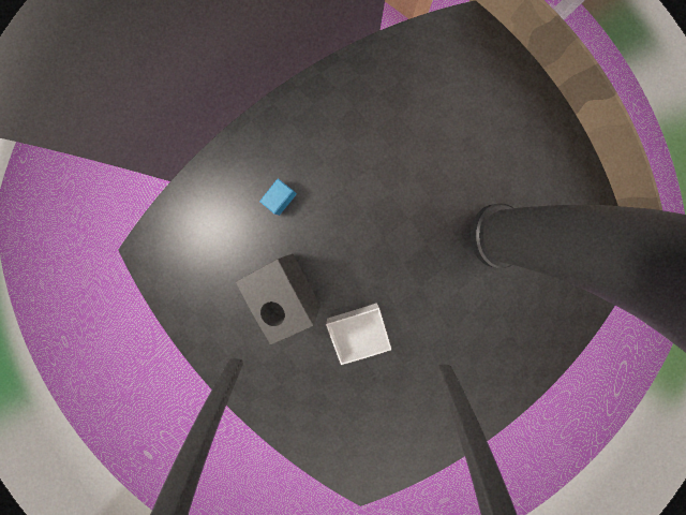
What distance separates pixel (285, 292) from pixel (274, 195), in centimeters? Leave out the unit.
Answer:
11.8
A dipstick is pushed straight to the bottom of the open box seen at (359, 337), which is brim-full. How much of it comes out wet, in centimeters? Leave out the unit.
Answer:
2.1
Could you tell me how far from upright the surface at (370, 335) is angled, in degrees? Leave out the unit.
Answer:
90
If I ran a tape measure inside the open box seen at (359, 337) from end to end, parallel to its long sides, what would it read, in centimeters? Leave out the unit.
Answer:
6.5
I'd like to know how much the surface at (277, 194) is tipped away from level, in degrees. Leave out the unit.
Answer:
0
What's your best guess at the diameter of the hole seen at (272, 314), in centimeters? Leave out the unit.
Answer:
2.7
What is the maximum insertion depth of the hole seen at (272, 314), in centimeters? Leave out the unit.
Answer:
3.9
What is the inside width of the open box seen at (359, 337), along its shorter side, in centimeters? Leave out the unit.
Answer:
5.7
